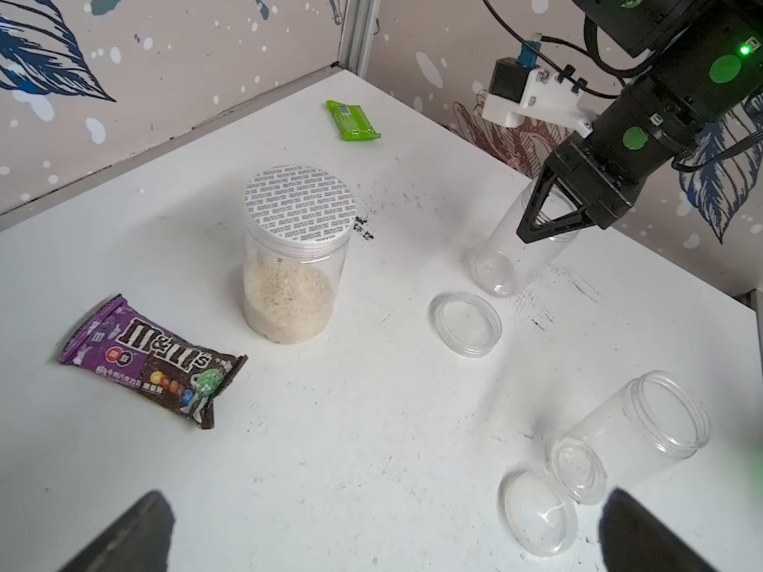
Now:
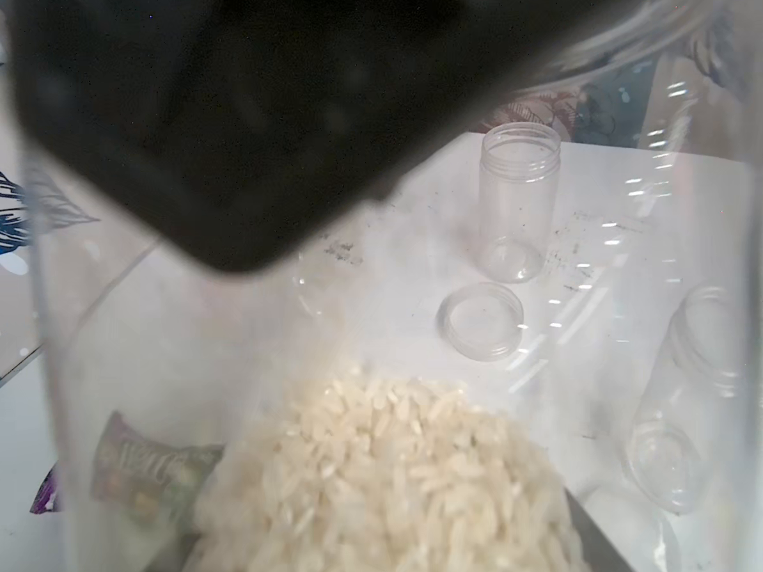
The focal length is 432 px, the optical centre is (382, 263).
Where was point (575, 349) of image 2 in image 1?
[529, 367]
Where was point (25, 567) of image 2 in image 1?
[47, 409]
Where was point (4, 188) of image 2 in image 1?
[58, 30]
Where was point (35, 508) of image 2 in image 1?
[61, 360]
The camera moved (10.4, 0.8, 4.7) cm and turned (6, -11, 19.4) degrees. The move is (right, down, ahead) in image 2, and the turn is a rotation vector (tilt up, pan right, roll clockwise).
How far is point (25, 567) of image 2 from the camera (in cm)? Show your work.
Same point in image 1: (47, 409)
Lens distortion: small, but non-square pixels can throw off triangulation
Depth by eye ≈ 27.7 cm
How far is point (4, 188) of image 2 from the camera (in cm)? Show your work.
Same point in image 1: (58, 30)
Lens distortion: small, but non-square pixels can throw off triangulation
Depth by eye ≈ 40.9 cm
